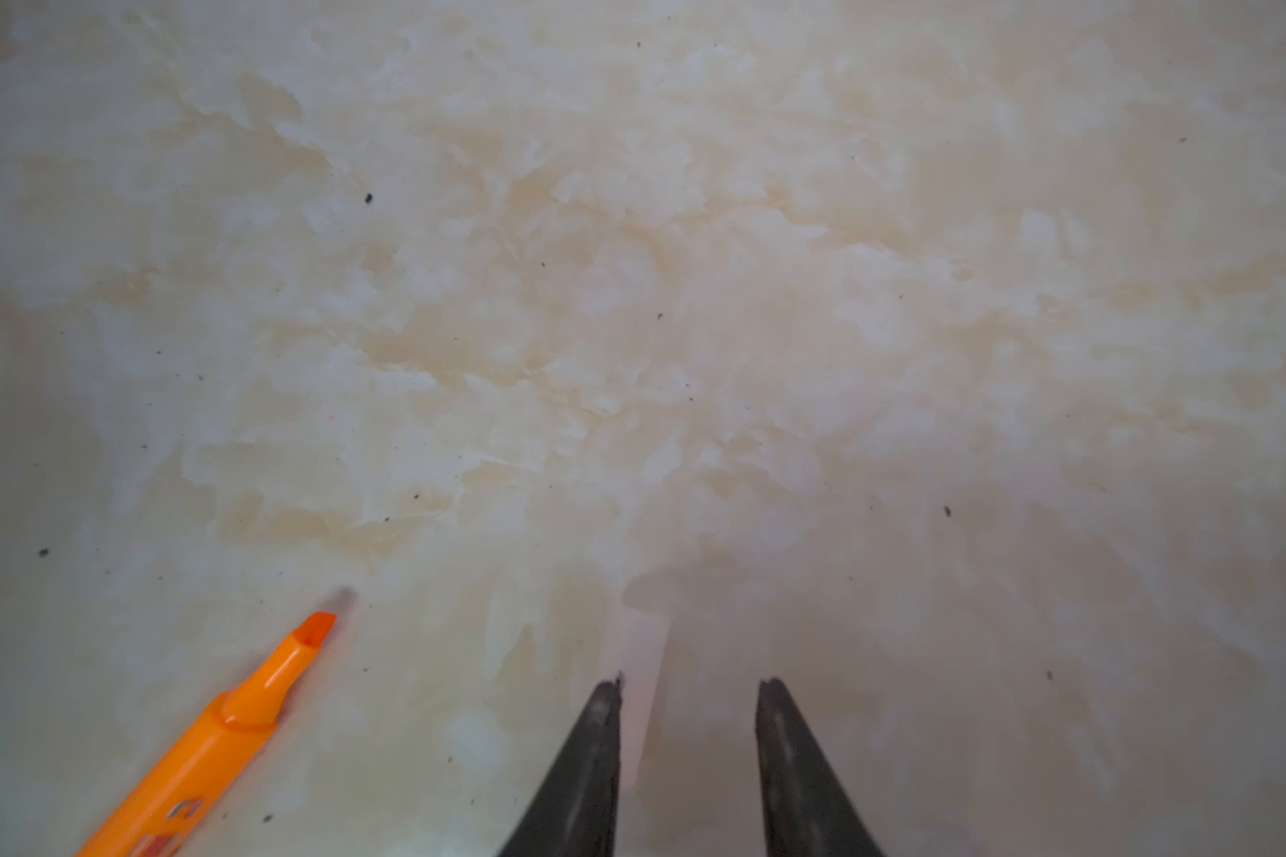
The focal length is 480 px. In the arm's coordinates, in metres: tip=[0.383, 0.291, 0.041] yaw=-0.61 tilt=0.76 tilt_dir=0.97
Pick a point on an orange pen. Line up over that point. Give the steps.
Orange pen: at (165, 807)
Where the gripper would land: (682, 681)
Gap right in the image ≈ -0.111 m
Gap up in the image ≈ -0.020 m
Image right, in the arm's axes = (cos(yaw), sin(yaw)) = (cos(-0.61), sin(-0.61)) = (0.820, -0.573)
Image up, in the arm's axes = (-sin(yaw), cos(yaw)) = (0.573, 0.820)
Move = gap right × image right + gap up × image up = -0.111 × (0.820, -0.573) + (-0.020) × (0.573, 0.820) = (-0.102, 0.047) m
Goal = tip + move = (0.383, 0.291) + (-0.102, 0.047) = (0.281, 0.338) m
Distance to move = √((-0.102)² + 0.047²) = 0.112 m
Lined up before the move (within 0.02 m)? 0.112 ≥ 0.02, so no
